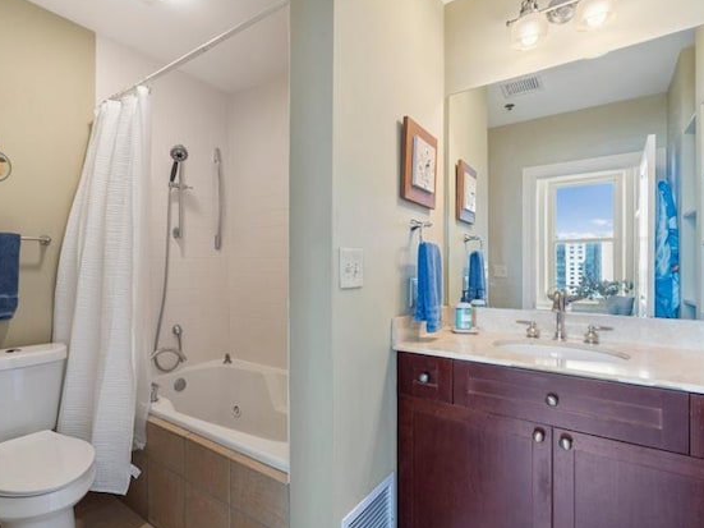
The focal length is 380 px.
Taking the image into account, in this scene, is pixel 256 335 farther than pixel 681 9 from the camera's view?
Yes

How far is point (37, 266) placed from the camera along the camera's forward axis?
72.5 inches

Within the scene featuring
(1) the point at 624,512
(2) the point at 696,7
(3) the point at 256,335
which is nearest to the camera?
(1) the point at 624,512

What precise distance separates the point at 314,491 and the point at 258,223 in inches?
71.4

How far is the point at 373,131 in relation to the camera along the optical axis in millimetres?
1379

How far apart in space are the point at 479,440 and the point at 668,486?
492 mm

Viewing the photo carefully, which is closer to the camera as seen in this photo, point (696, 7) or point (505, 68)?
point (696, 7)

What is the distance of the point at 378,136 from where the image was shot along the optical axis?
1.41 metres

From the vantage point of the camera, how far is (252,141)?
268 centimetres

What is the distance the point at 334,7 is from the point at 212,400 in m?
2.34

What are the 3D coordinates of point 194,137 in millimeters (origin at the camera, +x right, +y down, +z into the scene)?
(-1085, -870, 2584)

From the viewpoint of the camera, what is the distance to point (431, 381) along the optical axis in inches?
57.3

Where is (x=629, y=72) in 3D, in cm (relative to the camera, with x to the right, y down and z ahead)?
(113, -78, 163)

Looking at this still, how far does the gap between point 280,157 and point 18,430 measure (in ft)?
6.44

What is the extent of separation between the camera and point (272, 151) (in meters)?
2.57

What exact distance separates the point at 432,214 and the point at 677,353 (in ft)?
3.44

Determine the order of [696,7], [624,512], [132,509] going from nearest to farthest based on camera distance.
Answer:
[624,512]
[696,7]
[132,509]

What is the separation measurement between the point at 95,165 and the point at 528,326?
2206 mm

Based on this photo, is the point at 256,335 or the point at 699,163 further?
the point at 256,335

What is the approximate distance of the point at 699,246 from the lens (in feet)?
4.90

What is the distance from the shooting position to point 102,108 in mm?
1918

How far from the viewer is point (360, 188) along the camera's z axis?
4.27ft

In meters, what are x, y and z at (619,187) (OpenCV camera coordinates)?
(1.10, -0.32, 1.64)
